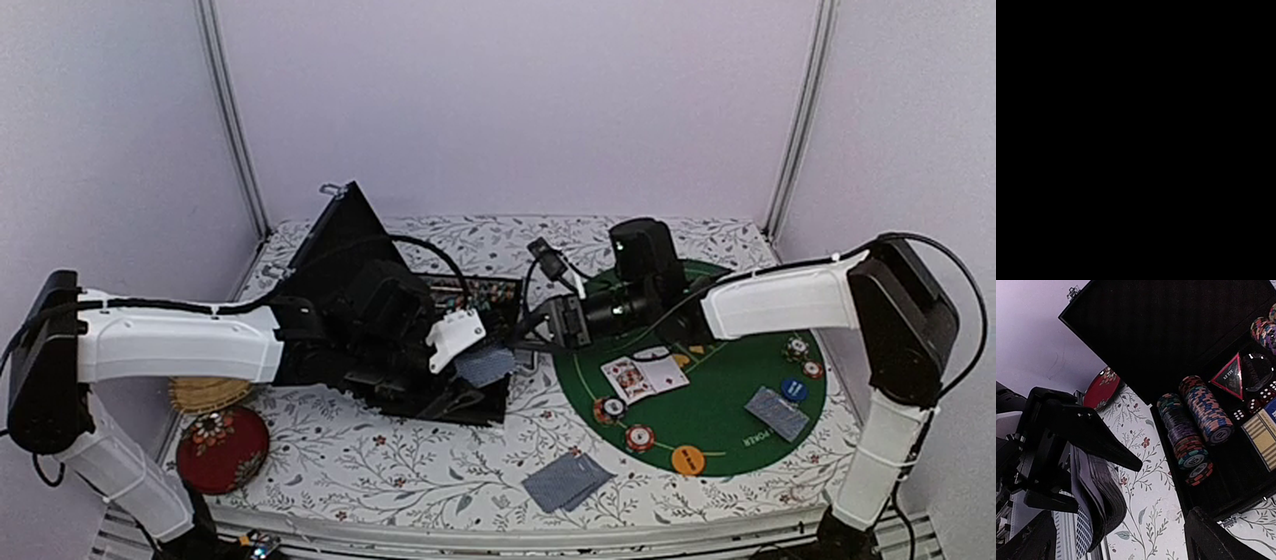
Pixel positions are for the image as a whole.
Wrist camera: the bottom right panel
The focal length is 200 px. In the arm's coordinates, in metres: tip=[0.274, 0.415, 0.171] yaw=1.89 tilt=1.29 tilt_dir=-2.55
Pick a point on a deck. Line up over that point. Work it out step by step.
Deck: pixel (1100, 499)
Where the gripper would land: (1220, 533)
Gap right in the picture ≈ -0.012 m
Gap up in the picture ≈ 0.015 m
Picture right, in the arm's axes = (cos(yaw), sin(yaw)) = (cos(1.89), sin(1.89)) = (-0.314, 0.949)
Picture up, in the arm's axes = (-sin(yaw), cos(yaw)) = (-0.949, -0.314)
Move = gap right × picture right + gap up × picture up = -0.012 × (-0.314, 0.949) + 0.015 × (-0.949, -0.314) = (-0.010, -0.016) m
New position = tip + move = (0.274, 0.415) + (-0.010, -0.016) = (0.264, 0.399) m
Length of the move = √((-0.010)² + (-0.016)²) = 0.019 m
Lined up to begin with (within 0.02 m)? 0.019 < 0.02, so yes
